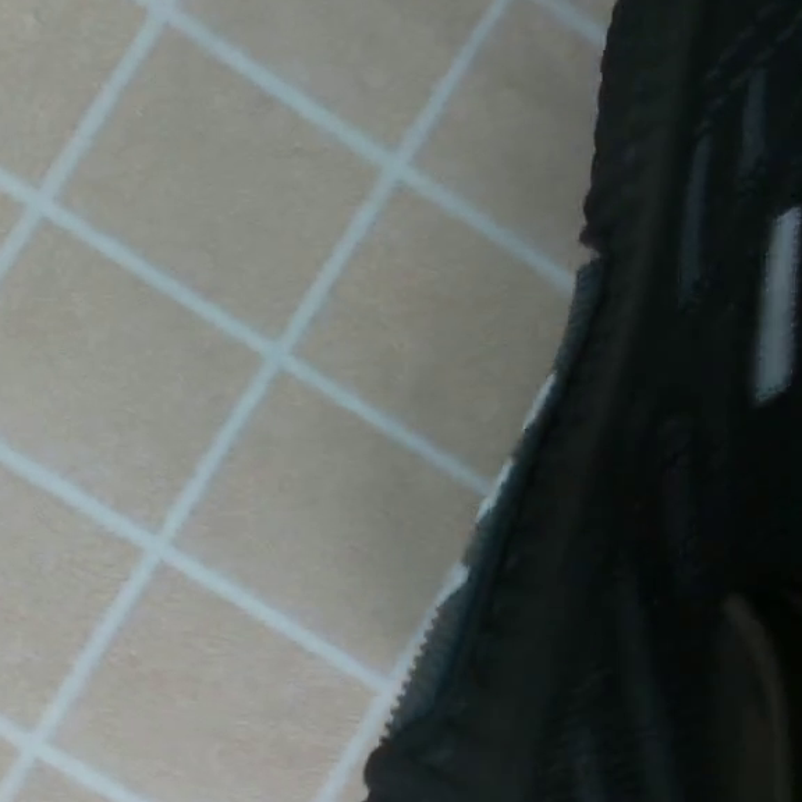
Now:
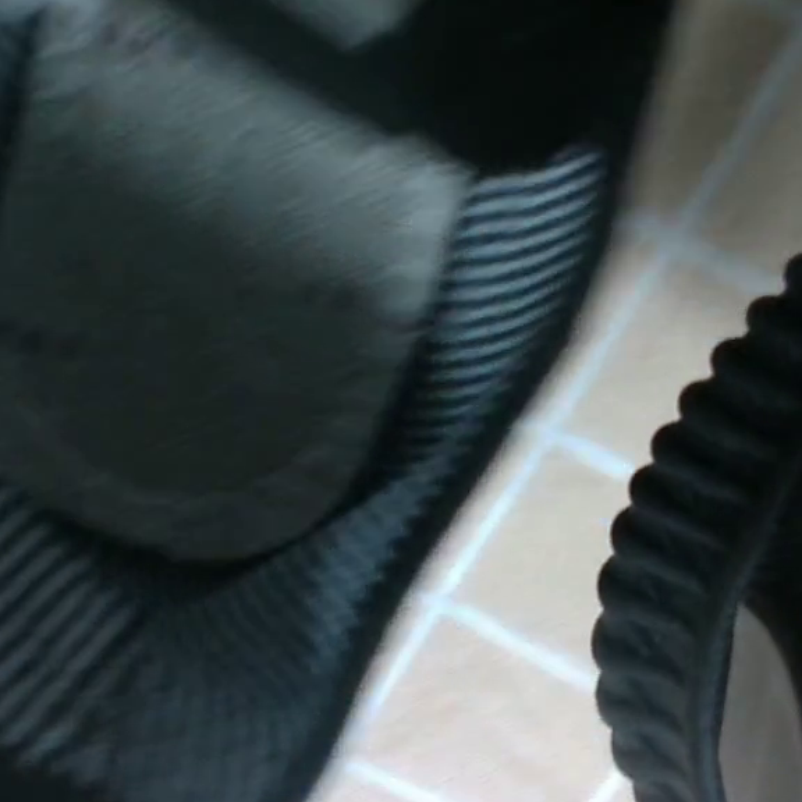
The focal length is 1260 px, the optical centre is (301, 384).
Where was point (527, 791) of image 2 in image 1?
out of view
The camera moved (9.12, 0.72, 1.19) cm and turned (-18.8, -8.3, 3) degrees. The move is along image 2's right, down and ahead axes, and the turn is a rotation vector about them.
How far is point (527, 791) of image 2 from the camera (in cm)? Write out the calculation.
Same point in image 1: out of view, so can't triangulate
Depth by eye: about 24.8 cm
